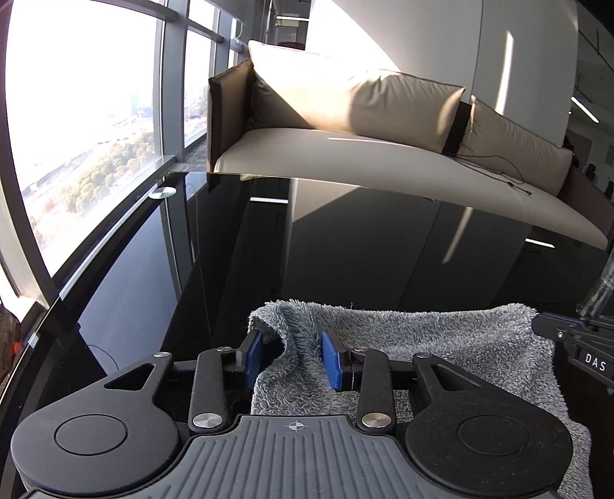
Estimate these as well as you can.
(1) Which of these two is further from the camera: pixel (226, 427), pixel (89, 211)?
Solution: pixel (89, 211)
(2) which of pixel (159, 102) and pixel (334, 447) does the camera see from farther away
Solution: pixel (159, 102)
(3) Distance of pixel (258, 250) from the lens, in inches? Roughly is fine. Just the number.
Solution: 11
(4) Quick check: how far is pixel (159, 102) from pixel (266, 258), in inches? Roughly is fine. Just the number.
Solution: 81
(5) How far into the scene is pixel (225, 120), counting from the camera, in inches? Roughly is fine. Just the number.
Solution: 27
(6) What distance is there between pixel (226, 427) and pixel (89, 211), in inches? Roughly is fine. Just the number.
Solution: 59
